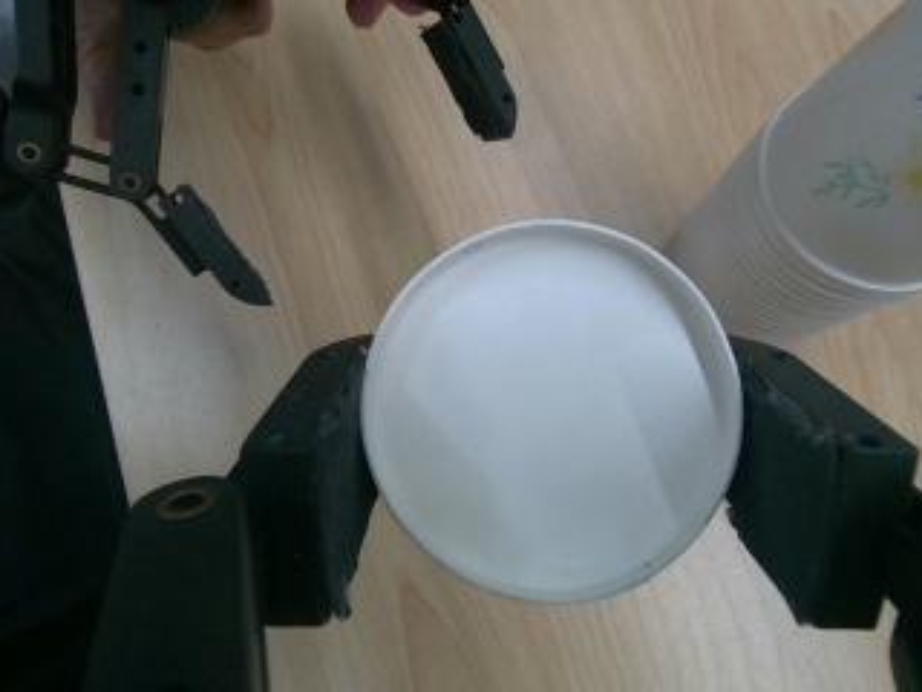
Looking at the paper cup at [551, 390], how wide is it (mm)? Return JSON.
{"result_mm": 52}
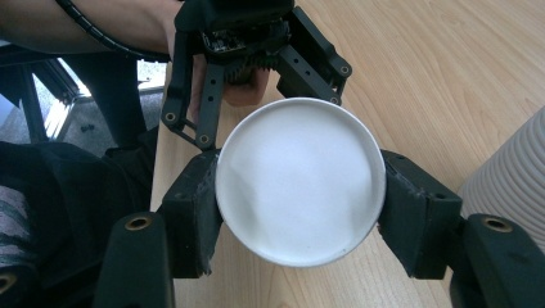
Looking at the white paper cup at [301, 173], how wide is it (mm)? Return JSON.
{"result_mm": 54}
